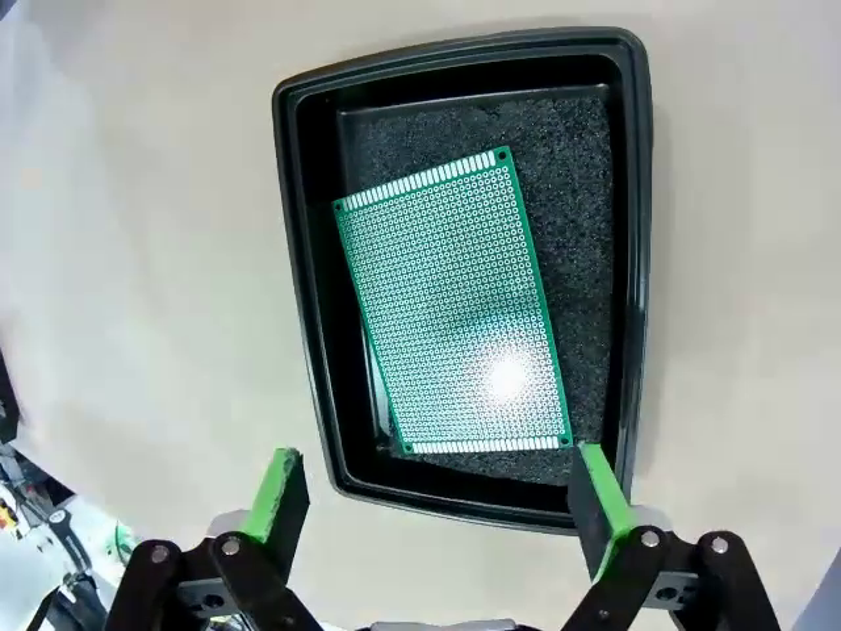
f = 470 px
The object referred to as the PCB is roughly 4.8 in long.
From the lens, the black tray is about 7.4 in away.
